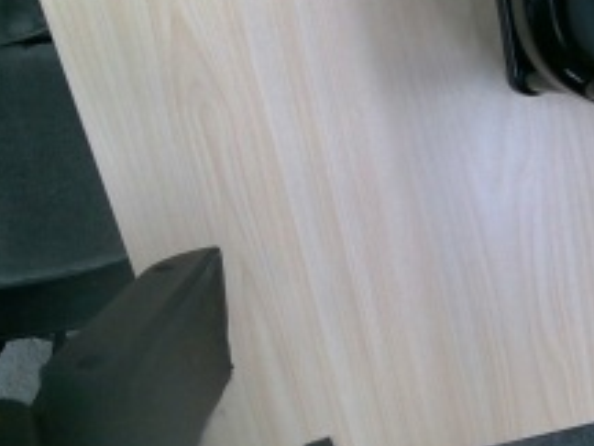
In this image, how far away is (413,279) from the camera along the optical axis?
396 millimetres

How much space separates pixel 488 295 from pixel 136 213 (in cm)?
23.7

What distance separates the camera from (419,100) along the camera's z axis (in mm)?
366

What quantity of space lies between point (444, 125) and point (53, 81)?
0.994 ft

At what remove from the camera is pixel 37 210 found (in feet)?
1.61

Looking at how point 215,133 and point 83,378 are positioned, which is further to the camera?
point 215,133

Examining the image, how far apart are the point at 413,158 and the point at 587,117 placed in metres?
0.11

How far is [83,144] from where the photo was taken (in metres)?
0.48

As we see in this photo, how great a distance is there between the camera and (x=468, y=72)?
0.36 meters

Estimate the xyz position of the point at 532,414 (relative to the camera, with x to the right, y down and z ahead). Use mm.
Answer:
(173, 142, 416)

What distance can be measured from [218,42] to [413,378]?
25.6cm

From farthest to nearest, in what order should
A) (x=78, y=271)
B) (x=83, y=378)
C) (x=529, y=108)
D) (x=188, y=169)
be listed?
(x=78, y=271), (x=188, y=169), (x=529, y=108), (x=83, y=378)

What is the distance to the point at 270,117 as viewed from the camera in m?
0.38

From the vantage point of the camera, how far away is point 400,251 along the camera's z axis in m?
0.39

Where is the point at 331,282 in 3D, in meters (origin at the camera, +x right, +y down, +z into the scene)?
(0.024, 0.040, 0.402)

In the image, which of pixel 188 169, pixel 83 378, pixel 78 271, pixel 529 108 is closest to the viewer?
pixel 83 378

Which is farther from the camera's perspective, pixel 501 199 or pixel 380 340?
pixel 380 340

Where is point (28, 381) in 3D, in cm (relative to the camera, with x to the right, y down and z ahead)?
(-50.2, 30.3, 121.8)

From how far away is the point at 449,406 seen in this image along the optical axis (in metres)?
0.42

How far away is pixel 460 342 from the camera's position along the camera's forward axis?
0.41m

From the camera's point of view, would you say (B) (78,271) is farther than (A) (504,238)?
Yes

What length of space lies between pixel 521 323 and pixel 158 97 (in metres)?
0.28
